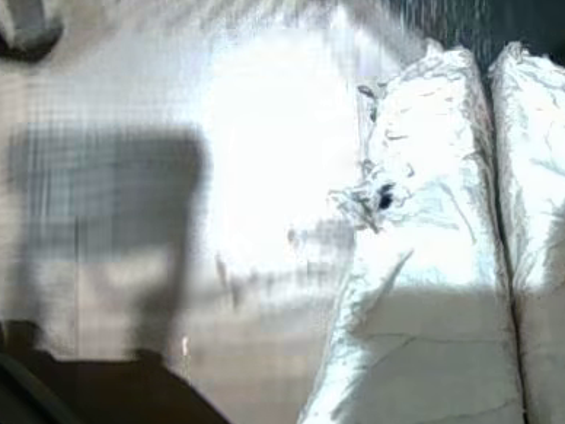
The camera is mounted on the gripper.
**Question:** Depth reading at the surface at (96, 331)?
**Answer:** Estimated at 0.673 m.

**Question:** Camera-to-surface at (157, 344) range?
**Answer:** That's 0.666 m.

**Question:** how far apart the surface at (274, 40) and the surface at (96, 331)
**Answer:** Estimated: 0.235 m.

